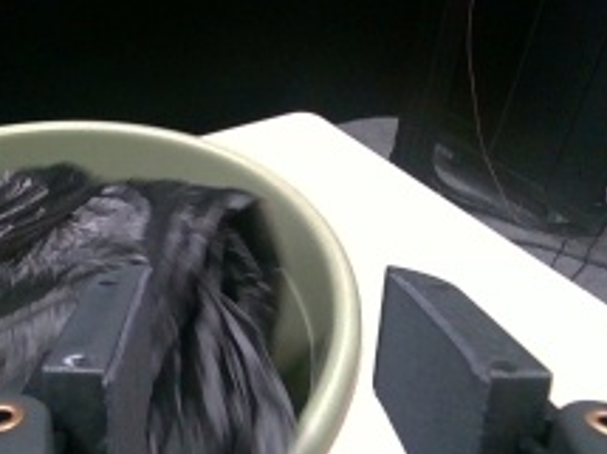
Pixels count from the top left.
1. Pixel column 464, row 136 — depth? No need to be exact.
Roughly 1.8 m
2. Is pixel column 472, row 142 less than 3.9 m out from the lens? Answer yes or no.
Yes
3. Quick one: depth of pixel column 475, row 122? No need to be exact.
Roughly 1.7 m
4. Where along the depth axis is pixel column 537, row 294, counting from the camera? No need to be exact.
Roughly 0.5 m
5. Find out if pixel column 532, row 370 is farther than 0.1 m from the camera
Answer yes or no.
No
6. Order pixel column 481, row 424 and pixel column 376, row 21 by distance to the camera: which is closest?
Pixel column 481, row 424
